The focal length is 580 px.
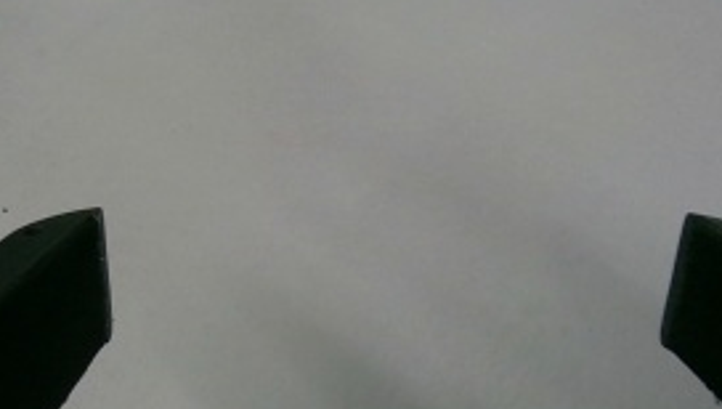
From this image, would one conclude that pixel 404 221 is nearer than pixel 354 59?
Yes

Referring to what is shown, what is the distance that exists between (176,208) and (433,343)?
0.360ft

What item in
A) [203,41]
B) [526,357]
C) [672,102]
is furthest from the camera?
[203,41]

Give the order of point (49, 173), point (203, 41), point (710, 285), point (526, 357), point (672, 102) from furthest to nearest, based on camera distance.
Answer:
point (203, 41)
point (49, 173)
point (672, 102)
point (526, 357)
point (710, 285)

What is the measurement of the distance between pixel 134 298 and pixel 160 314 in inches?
0.54

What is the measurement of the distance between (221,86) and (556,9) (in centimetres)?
13.9

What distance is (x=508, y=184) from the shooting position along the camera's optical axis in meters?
0.183

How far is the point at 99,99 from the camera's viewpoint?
0.870ft

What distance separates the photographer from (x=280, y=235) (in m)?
0.195

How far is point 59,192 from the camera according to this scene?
23.5cm

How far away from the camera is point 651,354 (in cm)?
14.6

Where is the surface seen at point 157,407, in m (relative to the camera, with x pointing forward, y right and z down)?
(0.171, -0.061, 0.061)

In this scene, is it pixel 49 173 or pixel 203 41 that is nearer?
pixel 49 173

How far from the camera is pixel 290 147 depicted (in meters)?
0.216

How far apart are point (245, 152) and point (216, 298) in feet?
0.199

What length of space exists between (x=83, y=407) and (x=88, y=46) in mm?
197

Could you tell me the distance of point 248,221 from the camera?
201 mm

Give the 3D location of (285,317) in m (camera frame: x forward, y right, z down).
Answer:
(0.177, -0.023, 0.034)

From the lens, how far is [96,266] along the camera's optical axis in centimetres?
8.8

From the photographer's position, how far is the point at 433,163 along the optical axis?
195mm

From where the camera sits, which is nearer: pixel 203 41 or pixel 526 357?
pixel 526 357

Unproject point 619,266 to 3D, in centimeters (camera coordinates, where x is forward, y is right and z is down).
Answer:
(16.0, 6.9, 1.7)

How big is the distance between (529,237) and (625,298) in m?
0.030
